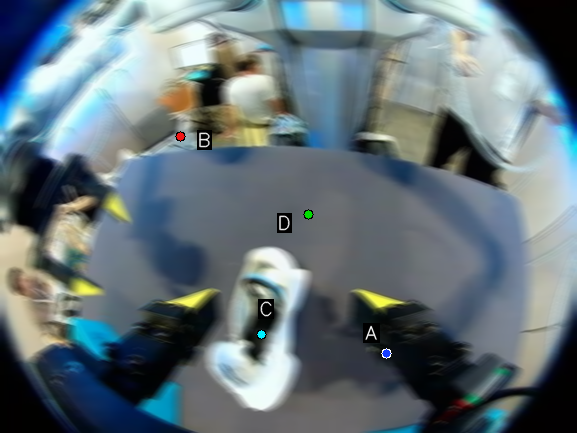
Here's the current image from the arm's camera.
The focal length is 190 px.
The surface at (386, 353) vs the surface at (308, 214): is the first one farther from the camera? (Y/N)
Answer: N
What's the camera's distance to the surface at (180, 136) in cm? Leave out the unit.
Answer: 118.1
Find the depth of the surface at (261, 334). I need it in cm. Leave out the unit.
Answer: 26.5
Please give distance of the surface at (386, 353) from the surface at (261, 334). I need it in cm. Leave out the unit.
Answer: 25.9
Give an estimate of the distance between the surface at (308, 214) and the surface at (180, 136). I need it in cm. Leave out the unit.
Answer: 131.7
